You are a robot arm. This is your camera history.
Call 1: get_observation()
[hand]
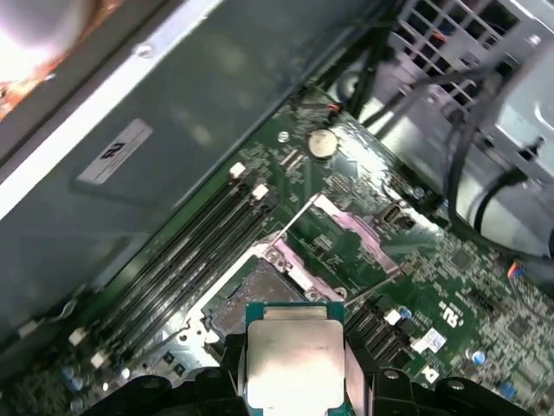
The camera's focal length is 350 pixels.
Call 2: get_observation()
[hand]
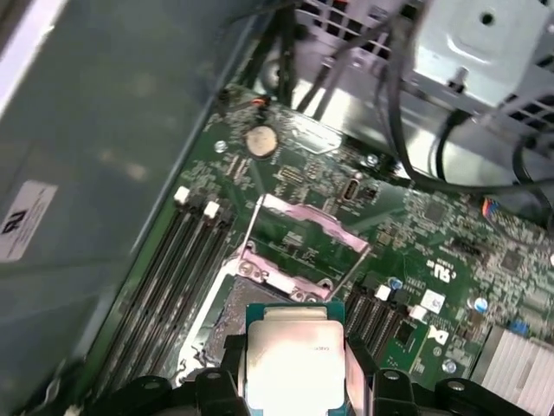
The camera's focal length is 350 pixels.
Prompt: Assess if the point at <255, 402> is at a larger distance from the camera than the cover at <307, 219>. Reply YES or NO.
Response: NO

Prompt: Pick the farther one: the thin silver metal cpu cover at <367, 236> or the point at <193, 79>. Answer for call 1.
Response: Probably the thin silver metal cpu cover at <367, 236>.

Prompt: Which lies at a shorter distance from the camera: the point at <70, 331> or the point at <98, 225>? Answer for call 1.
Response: The point at <98, 225> is closer.

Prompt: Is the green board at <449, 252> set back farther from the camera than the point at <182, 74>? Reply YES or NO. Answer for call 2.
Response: YES

